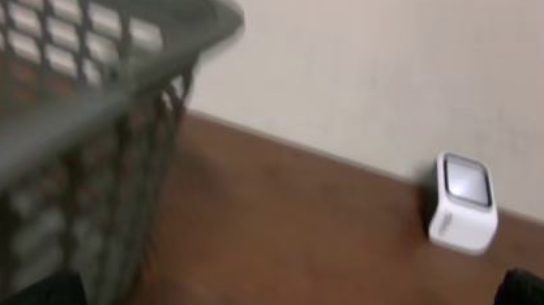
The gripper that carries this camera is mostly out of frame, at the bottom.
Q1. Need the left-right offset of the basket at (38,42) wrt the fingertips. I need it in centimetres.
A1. left 20.5

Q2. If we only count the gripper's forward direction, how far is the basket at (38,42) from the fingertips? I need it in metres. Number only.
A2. 0.273

